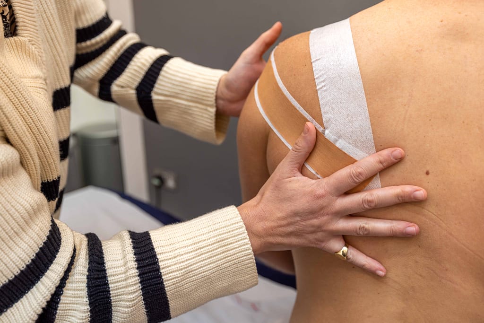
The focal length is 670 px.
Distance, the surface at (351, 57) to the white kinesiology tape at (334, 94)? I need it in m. 0.039 m
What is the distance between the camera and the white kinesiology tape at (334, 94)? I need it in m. 0.665 m
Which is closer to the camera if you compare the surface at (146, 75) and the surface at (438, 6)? The surface at (438, 6)
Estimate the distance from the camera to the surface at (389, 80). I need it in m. 0.648 m
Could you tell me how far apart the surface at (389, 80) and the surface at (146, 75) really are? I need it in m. 0.404 m
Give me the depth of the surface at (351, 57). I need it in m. 0.657 m
